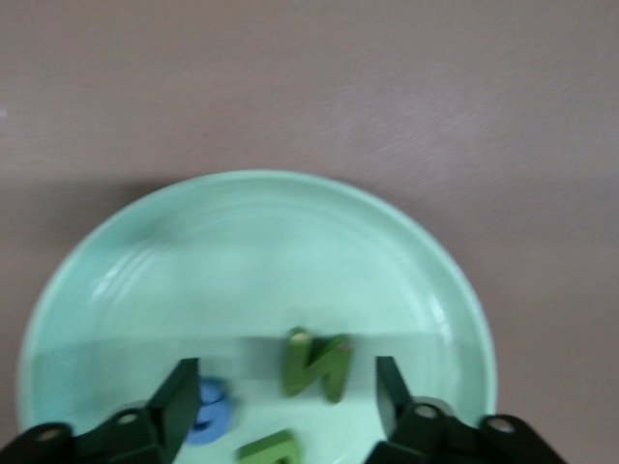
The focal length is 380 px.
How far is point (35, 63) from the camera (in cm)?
15.7
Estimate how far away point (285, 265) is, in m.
0.168
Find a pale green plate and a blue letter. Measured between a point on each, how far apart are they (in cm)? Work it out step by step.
Pale green plate: at (252, 243), depth: about 16.5 cm
Blue letter: at (208, 410), depth: about 17.2 cm
Offset in the image plane: about 8.0 cm
Depth offset = 17.2 - 16.5 = 0.7 cm
Total distance = sqrt(offset in the image plane^2 + depth offset^2) = sqrt(8.0^2 + 0.7^2) = 8.0 cm
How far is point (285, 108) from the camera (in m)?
0.162
